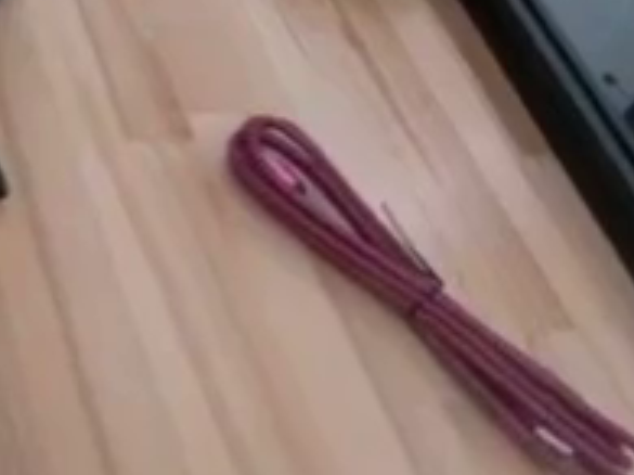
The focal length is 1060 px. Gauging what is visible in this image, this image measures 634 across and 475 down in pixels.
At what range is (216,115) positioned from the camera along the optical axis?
1.259 ft

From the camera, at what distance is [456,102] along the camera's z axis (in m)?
0.449

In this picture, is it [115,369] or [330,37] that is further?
[330,37]

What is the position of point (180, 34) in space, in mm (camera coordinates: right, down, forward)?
(-52, -75, 403)

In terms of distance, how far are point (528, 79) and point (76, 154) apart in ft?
0.675

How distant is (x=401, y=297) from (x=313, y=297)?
29 millimetres

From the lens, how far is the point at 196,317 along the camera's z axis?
1.057 feet

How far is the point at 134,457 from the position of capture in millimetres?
282

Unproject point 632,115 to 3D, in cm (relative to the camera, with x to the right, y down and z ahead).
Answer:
(55.2, -21.2, 214.2)

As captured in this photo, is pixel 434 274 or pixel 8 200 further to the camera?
pixel 434 274

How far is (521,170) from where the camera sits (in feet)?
1.440

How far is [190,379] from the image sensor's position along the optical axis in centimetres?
30.7

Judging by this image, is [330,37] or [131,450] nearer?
[131,450]

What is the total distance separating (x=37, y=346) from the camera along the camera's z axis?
0.949ft

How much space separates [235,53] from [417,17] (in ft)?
0.324

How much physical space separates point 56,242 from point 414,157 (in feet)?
0.503

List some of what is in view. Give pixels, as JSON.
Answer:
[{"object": "coiled magenta cable", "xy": [427, 304]}]

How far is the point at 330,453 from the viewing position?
314 mm
